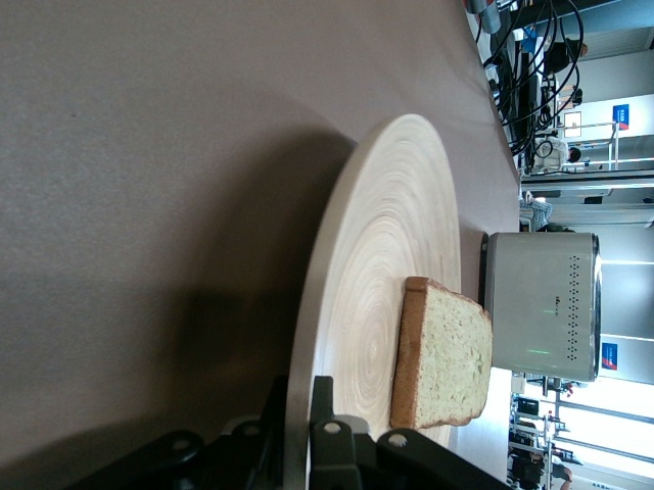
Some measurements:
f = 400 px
> How much larger is the depth of pixel x=279, y=101 than that of pixel x=85, y=338 in centimetres? Answer in JSON.
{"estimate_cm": 8}
> Distance of pixel x=231, y=399 from the lens in centimetres? Answer in JSON.
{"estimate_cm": 18}
> Measured from the camera, is pixel x=321, y=168 farther than pixel x=216, y=250? Answer in JSON.
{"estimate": true}
> For this image, determine the depth of pixel x=477, y=70. Give it in centimetres. Answer in JSON.
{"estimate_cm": 66}
> At what distance from the camera does pixel x=449, y=268 appear in centimetres? Answer in JSON.
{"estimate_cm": 37}
